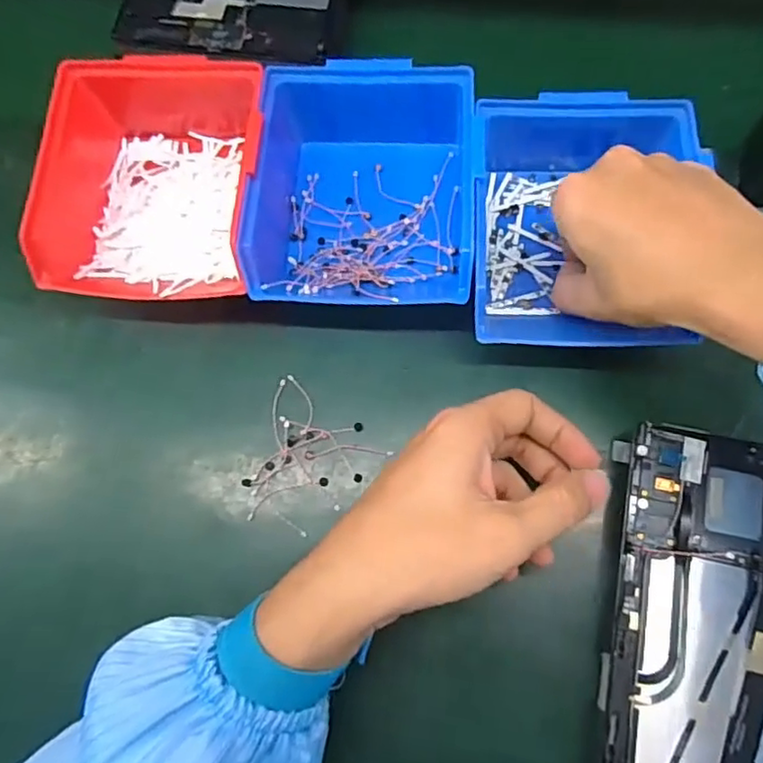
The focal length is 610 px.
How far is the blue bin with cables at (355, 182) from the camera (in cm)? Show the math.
Endpoints: (355, 60), (355, 305)
True size: about 14.3 cm
Apparent size = 305 - 60 = 245 px
Distance from the camera = focal length * true size / apparent size = 610 * 14.3 / 245 = 35.6 cm
